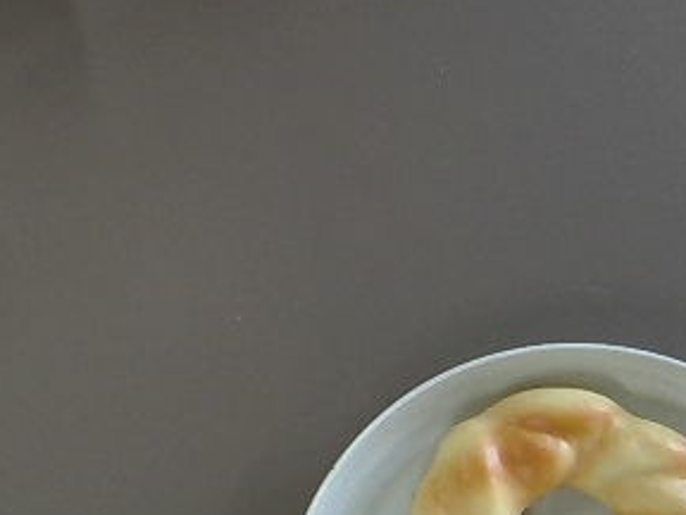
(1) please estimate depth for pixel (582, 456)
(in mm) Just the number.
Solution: 363
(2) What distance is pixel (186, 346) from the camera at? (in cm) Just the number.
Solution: 39.8
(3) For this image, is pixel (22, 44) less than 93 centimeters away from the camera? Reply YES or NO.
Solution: YES
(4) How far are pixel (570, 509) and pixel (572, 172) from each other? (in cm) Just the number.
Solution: 12.1
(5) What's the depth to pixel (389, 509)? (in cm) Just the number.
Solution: 37.8
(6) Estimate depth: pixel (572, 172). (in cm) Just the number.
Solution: 41.9
